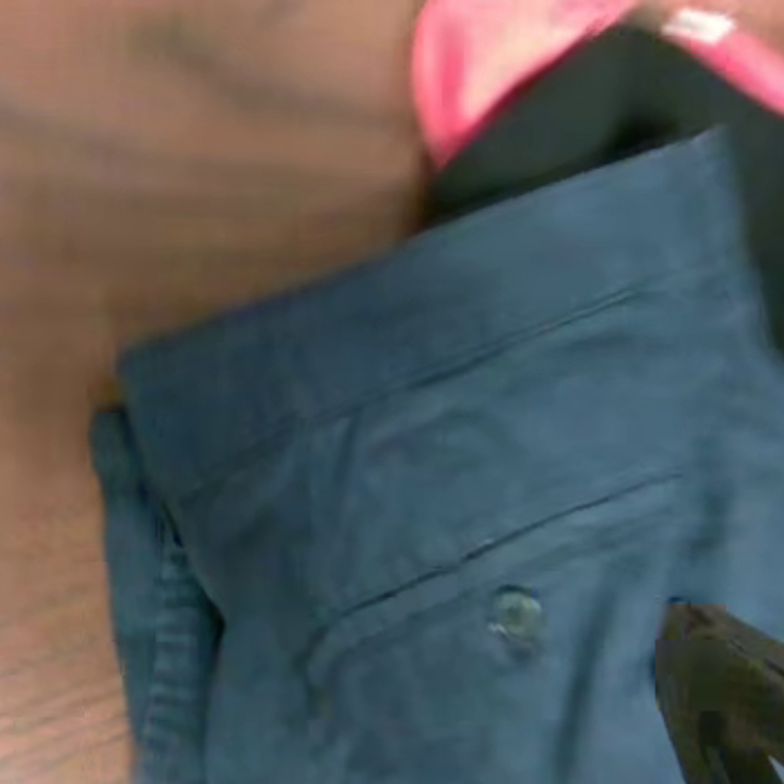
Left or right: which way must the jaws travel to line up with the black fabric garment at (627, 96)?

right

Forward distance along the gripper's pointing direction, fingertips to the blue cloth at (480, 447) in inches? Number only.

5.0

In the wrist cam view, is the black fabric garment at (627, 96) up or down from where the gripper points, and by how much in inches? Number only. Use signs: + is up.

2.5

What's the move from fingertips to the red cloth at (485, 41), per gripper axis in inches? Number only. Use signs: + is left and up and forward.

[-2.4, 3.1, 7.5]

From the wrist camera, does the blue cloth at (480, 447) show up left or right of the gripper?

right

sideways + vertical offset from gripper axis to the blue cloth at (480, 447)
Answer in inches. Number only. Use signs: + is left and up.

[-2.3, -1.4]

